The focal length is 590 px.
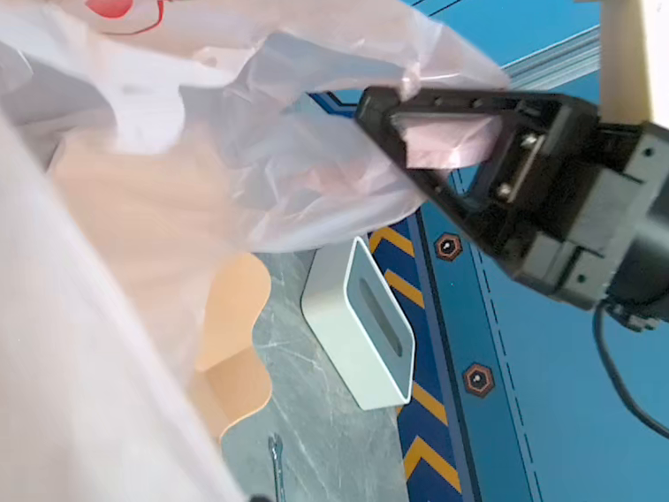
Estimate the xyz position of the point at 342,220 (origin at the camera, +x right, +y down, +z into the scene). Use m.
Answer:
(0.002, -0.015, 0.289)

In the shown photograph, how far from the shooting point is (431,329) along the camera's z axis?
975 mm

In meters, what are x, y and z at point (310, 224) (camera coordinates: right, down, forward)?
(-0.014, -0.013, 0.288)

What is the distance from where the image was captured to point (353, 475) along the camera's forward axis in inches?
28.88

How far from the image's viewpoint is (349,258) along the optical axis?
750 millimetres

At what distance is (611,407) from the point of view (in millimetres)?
843

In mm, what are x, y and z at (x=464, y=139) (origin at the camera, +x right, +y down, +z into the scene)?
(52, -45, 258)

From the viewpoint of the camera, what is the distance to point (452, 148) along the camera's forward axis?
0.26m

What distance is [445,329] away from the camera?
96.6cm

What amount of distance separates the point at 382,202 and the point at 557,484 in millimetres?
684

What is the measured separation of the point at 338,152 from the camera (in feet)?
0.92

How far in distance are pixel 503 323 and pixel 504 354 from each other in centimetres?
4.3

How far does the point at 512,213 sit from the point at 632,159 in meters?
0.05

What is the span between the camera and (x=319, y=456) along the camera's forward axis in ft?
2.23

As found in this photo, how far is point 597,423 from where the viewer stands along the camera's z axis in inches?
33.23
